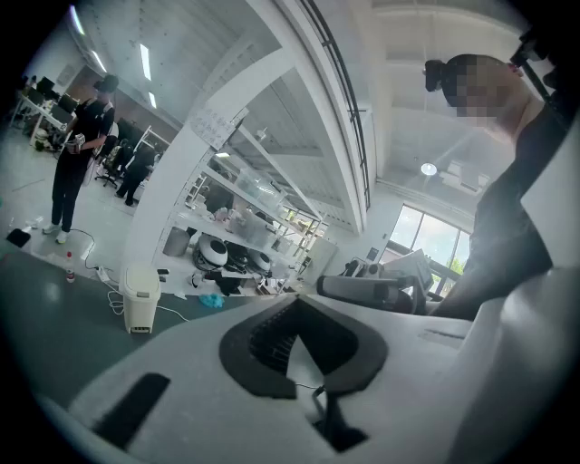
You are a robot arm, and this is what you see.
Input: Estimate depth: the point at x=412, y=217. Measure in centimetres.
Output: It's about 452.7 centimetres away.
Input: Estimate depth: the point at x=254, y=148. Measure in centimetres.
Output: It's about 112.9 centimetres away.
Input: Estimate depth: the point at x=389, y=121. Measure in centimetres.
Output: It's about 284.8 centimetres away.
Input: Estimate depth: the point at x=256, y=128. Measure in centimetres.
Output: It's about 255.3 centimetres away.
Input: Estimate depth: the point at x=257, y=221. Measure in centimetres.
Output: It's about 145.9 centimetres away.
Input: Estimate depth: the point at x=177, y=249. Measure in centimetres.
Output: It's about 100.9 centimetres away.
